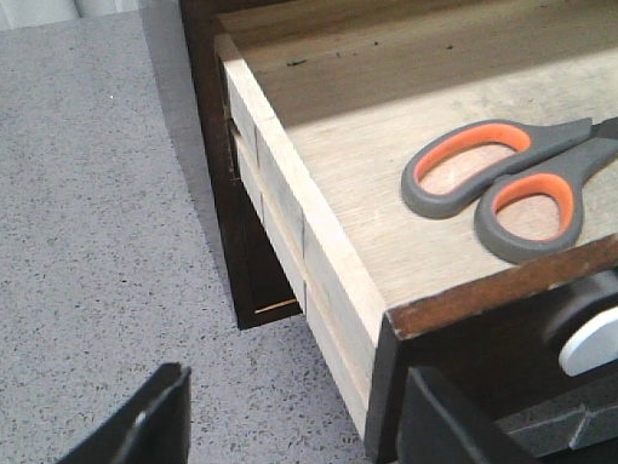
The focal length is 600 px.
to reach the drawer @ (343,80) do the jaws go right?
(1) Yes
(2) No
(1) Yes
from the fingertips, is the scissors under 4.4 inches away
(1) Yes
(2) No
(2) No
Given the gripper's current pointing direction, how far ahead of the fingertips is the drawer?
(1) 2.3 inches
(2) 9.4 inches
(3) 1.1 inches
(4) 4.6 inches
(2) 9.4 inches
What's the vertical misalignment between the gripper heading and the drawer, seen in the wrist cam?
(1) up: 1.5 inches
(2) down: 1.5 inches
(1) up: 1.5 inches
